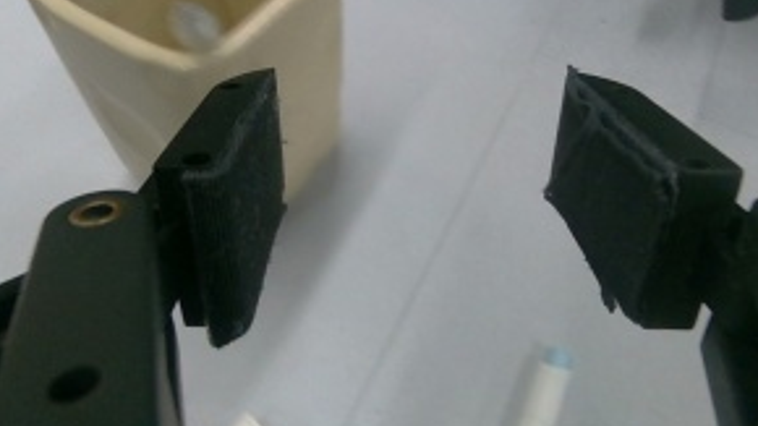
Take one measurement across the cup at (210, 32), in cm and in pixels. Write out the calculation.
Real size ~ 10.1 cm
Edge pixels: (33, 4), (340, 53)
Size in pixels = sqrt((340 - 33)**2 + (53 - 4)**2) = 311 px
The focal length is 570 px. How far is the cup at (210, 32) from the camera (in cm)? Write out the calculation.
Distance = focal length * real size / size in pixels = 570 * 10.1 / 311 = 18.5 cm
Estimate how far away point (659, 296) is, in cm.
8.6
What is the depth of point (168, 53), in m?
0.158
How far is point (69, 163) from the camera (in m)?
0.262
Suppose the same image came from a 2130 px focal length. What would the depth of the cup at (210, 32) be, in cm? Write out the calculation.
Distance = focal length * real size / size in pixels = 2130 * 10.1 / 311 = 69.2 cm
